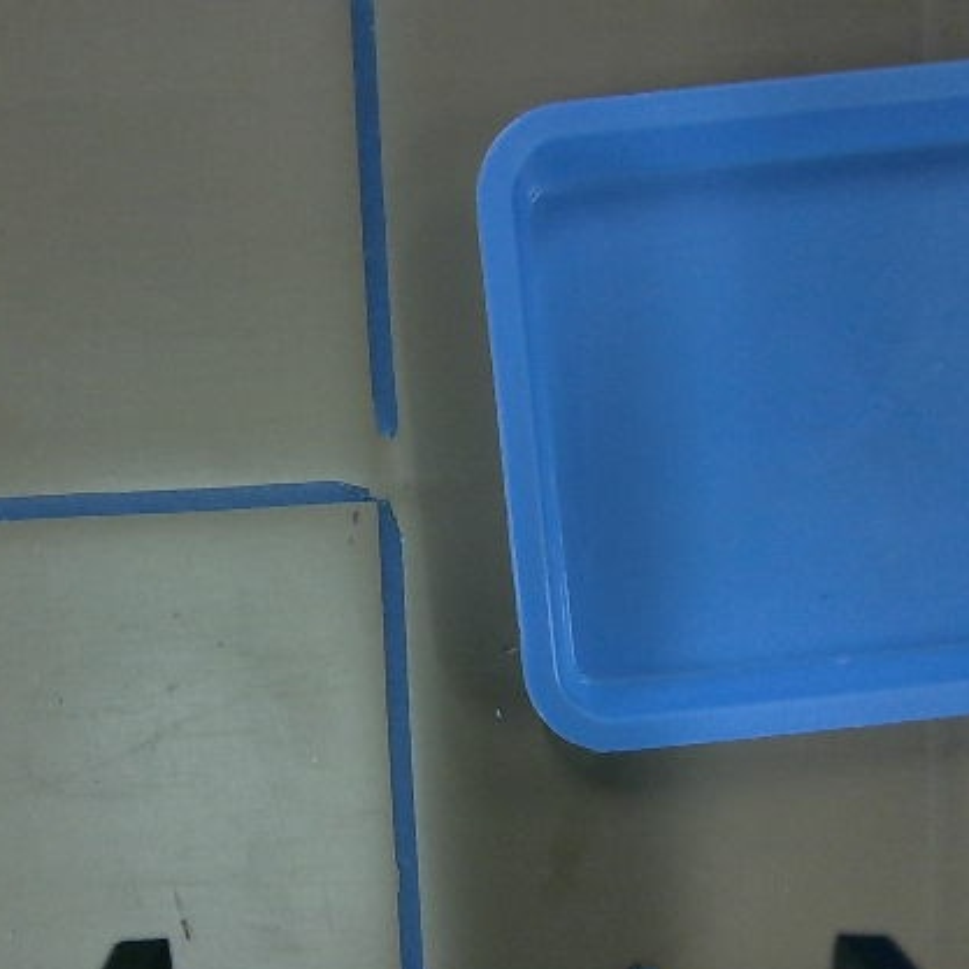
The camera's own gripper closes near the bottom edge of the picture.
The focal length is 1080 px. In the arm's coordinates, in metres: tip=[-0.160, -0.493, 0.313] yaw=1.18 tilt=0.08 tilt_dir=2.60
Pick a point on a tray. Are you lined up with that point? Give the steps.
Tray: at (828, 396)
Going straight down, the gripper lands at: (450, 664)
Error right in the picture ≈ 0.168 m
Error up in the picture ≈ 0.115 m
Picture right, in the arm's axes = (cos(yaw), sin(yaw)) = (cos(1.18), sin(1.18)) = (0.381, 0.925)
Picture up, in the arm's axes = (-sin(yaw), cos(yaw)) = (-0.925, 0.381)
Move = error right × picture right + error up × picture up = 0.168 × (0.381, 0.925) + 0.115 × (-0.925, 0.381) = (-0.042, 0.199) m
Goal = tip + move = (-0.160, -0.493) + (-0.042, 0.199) = (-0.202, -0.294) m
Distance to move = √((-0.042)² + 0.199²) = 0.203 m
Lined up (within 0.02 m)? 0.203 ≥ 0.02, so no
